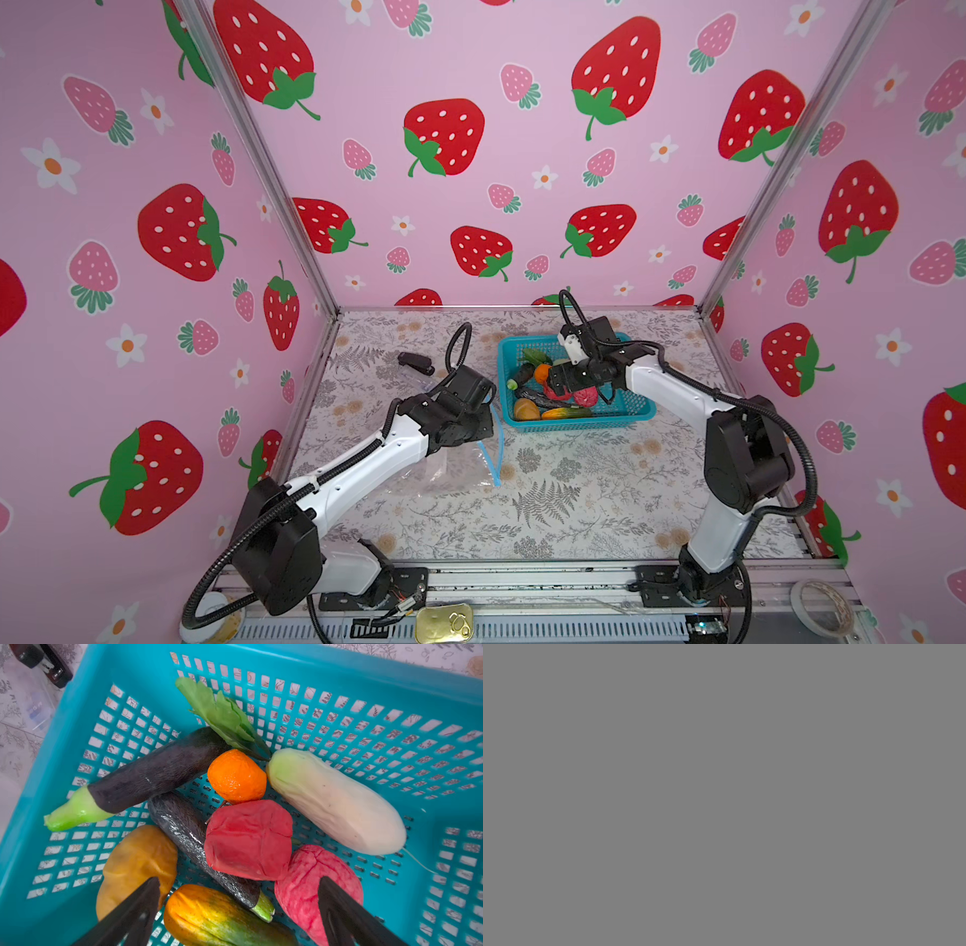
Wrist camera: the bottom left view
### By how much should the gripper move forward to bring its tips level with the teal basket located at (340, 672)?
roughly 5.6 cm

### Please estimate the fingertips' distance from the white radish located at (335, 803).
roughly 10.4 cm

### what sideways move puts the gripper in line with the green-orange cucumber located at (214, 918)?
left 2.0 cm

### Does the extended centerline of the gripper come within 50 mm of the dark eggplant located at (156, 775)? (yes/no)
no

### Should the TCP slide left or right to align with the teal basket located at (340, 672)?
right

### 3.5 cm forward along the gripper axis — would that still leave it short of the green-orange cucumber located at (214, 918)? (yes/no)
no

